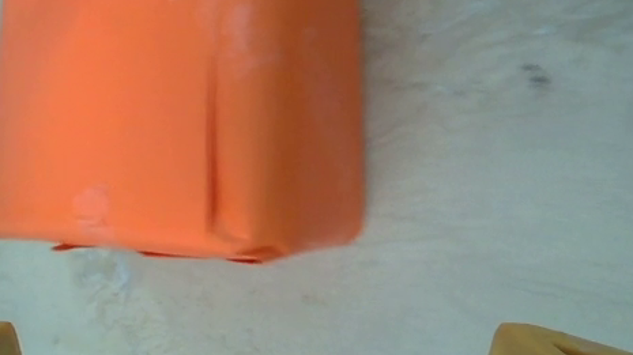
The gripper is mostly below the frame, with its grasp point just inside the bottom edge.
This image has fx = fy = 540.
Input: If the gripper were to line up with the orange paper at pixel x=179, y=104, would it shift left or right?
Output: My answer: left.
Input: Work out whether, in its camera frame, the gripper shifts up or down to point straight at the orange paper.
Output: The gripper should go up.
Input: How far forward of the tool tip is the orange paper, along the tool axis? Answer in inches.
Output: 3.4 inches.
